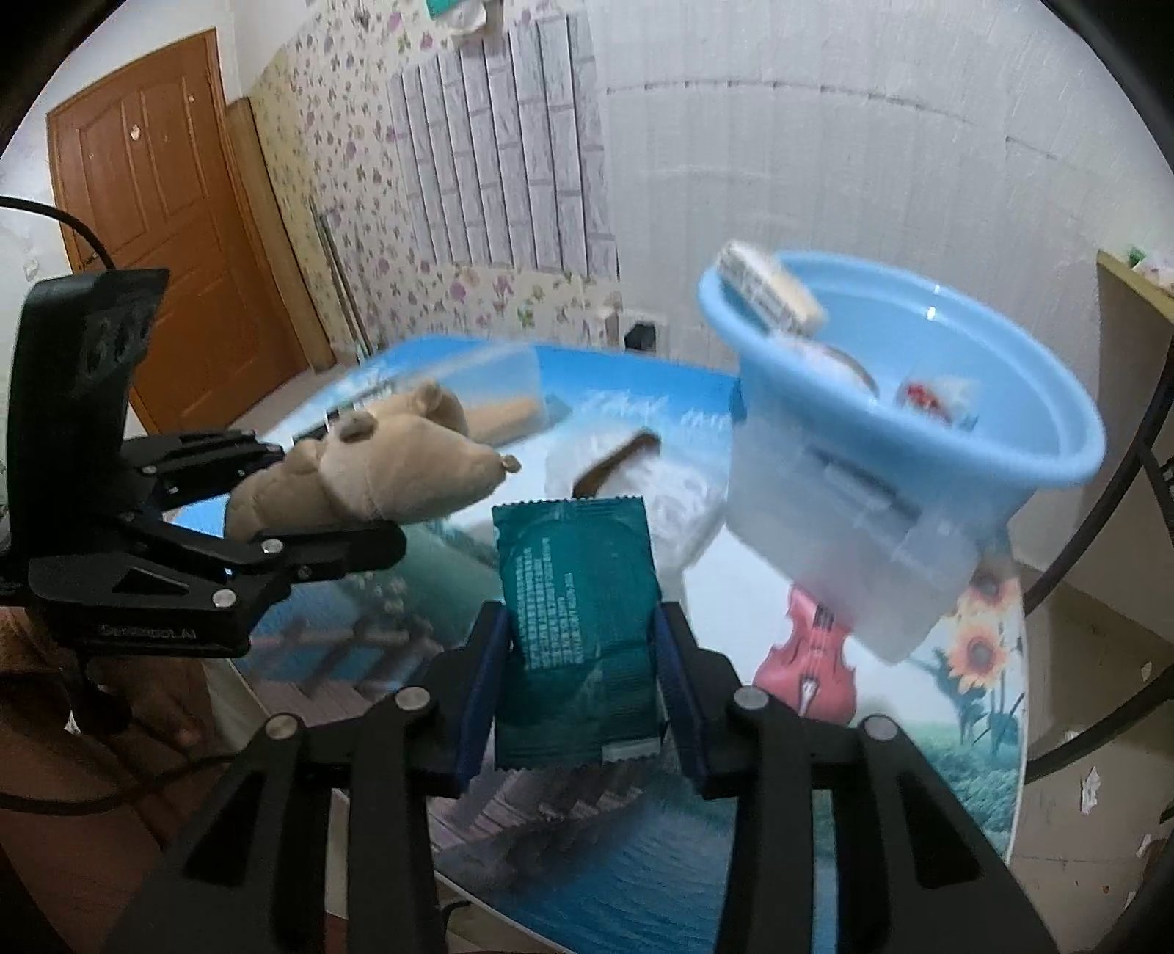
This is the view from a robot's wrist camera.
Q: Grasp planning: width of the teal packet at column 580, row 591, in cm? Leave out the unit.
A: 3
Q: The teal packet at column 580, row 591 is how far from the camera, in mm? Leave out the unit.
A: 122
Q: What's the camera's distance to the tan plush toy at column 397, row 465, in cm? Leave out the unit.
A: 13
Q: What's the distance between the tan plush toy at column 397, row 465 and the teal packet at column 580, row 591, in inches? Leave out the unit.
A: 3
